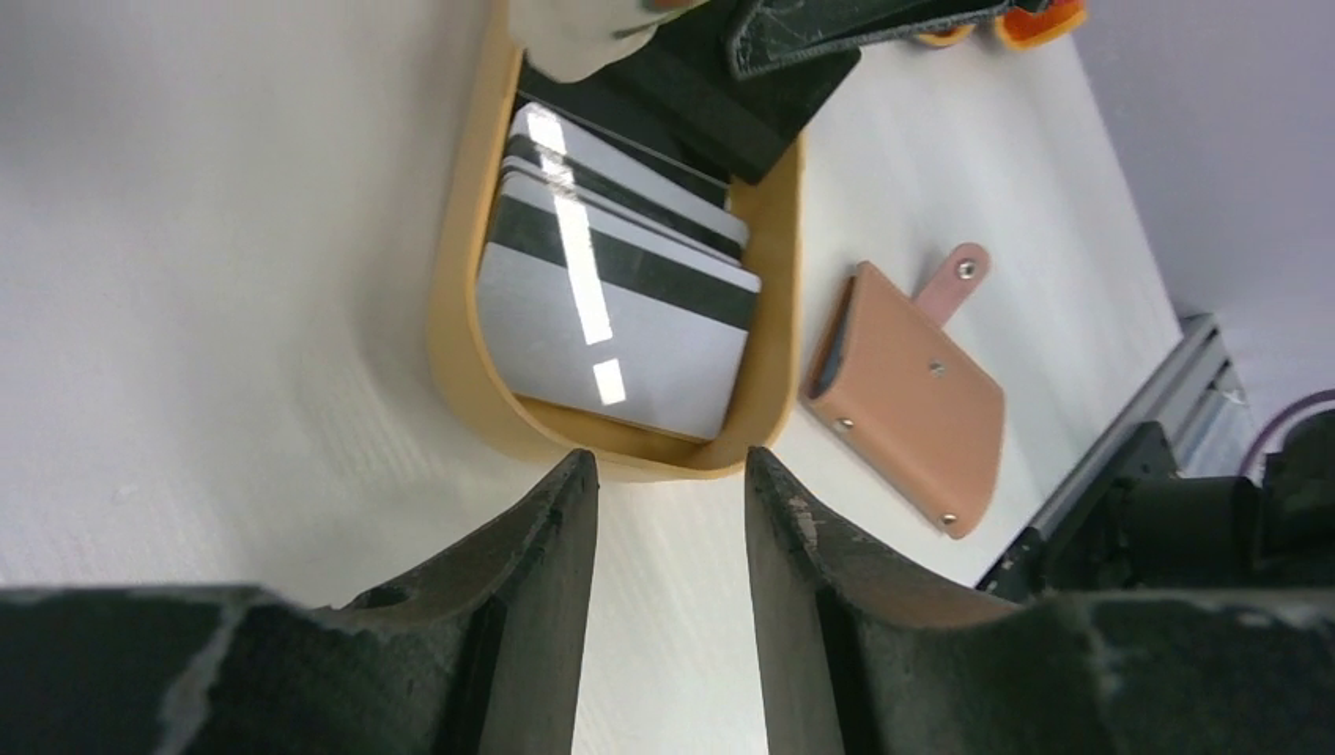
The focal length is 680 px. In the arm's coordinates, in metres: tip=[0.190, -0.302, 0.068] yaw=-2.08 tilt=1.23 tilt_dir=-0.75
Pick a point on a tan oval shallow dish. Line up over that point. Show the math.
Tan oval shallow dish: at (526, 428)
Going straight down, the gripper lands at: (626, 474)
Gap right in the picture ~ -0.025 m
Gap up in the picture ~ 0.009 m
Picture right, in the arm's axes = (cos(yaw), sin(yaw)) = (cos(-2.08), sin(-2.08)) = (-0.487, -0.873)
Picture up, in the arm's axes = (-sin(yaw), cos(yaw)) = (0.873, -0.487)
Move = gap right * picture right + gap up * picture up = -0.025 * (-0.487, -0.873) + 0.009 * (0.873, -0.487) = (0.020, 0.017) m
Goal = tip + move = (0.190, -0.302) + (0.020, 0.017) = (0.210, -0.285) m
Length of the move = sqrt(0.020**2 + 0.017**2) = 0.026 m
Already lined up (within 0.02 m)? 0.026 >= 0.02, so no
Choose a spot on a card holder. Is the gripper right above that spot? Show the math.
Card holder: at (901, 394)
Going straight down, the gripper lands at: (626, 474)
Gap right in the picture ~ 0.143 m
Gap up in the picture ~ 0.047 m
Picture right, in the arm's axes = (cos(yaw), sin(yaw)) = (cos(-2.08), sin(-2.08)) = (-0.487, -0.873)
Picture up, in the arm's axes = (-sin(yaw), cos(yaw)) = (0.873, -0.487)
Move = gap right * picture right + gap up * picture up = 0.143 * (-0.487, -0.873) + 0.047 * (0.873, -0.487) = (-0.029, -0.148) m
Goal = tip + move = (0.190, -0.302) + (-0.029, -0.148) = (0.161, -0.450) m
Length of the move = sqrt((-0.029)**2 + (-0.148)**2) = 0.151 m
Lined up (within 0.02 m)? 0.151 >= 0.02, so no
